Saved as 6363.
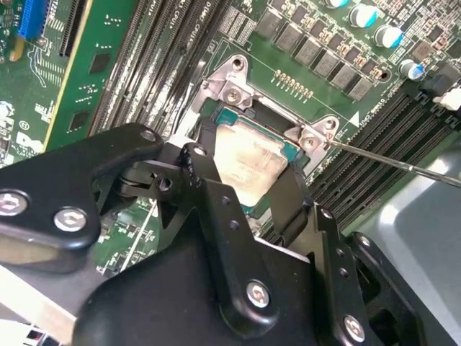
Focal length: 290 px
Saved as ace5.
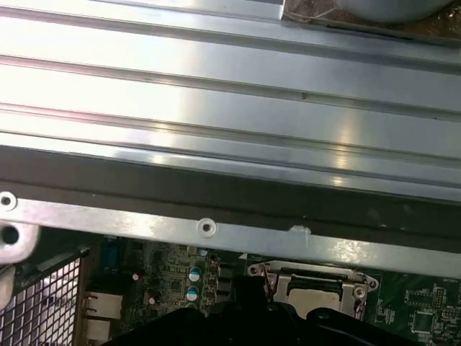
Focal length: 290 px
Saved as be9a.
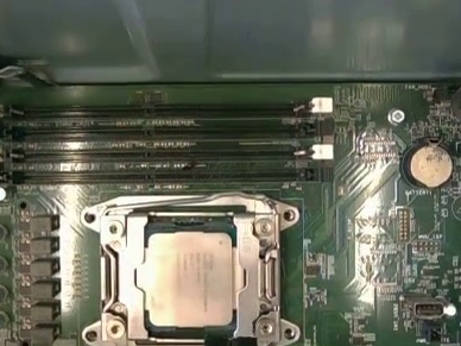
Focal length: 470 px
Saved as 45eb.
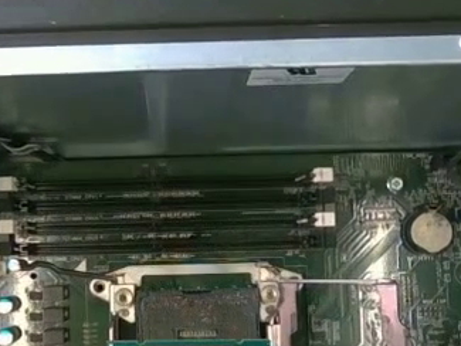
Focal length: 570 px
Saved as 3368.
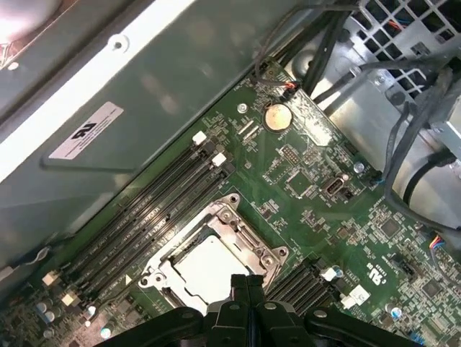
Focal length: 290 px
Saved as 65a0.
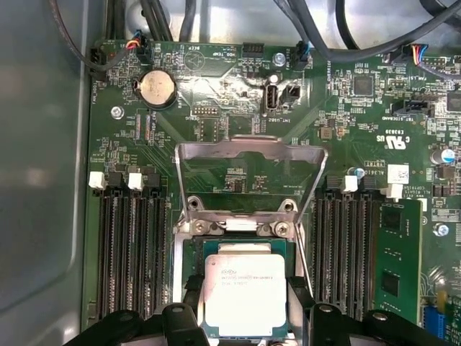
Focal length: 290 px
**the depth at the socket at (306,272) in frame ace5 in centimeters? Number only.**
22.0

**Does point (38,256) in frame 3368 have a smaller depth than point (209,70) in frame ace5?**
yes

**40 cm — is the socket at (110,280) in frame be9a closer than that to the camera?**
yes

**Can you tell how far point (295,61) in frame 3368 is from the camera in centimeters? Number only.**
23.5

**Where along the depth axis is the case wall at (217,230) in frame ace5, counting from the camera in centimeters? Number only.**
7.1

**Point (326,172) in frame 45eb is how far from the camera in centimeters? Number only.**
26.9

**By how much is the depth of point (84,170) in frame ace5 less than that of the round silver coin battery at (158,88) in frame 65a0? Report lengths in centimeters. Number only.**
9.2

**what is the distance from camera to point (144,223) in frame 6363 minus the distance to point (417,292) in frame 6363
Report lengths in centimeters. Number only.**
5.4

